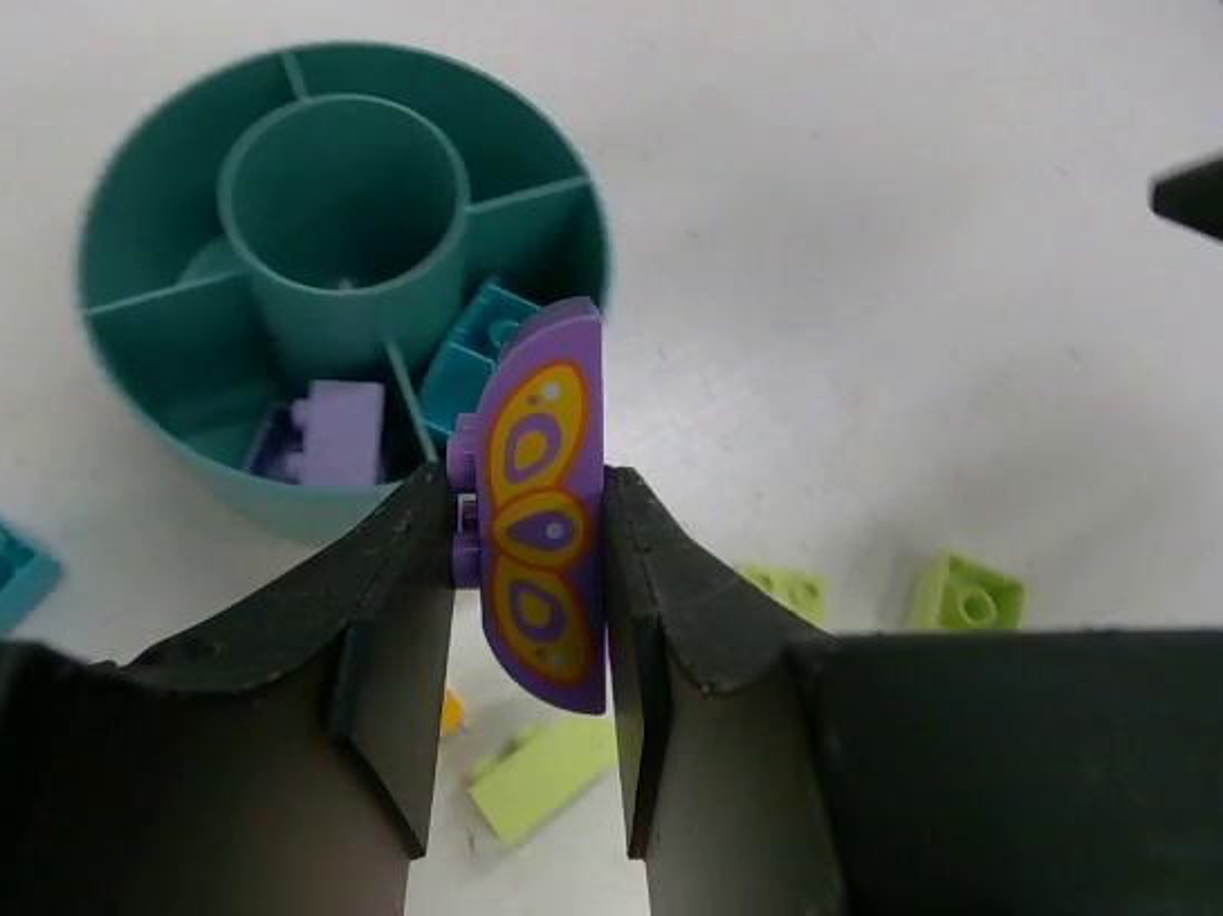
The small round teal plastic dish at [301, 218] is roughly 15.0 centimeters across.
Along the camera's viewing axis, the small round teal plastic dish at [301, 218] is 26.7 centimeters out.
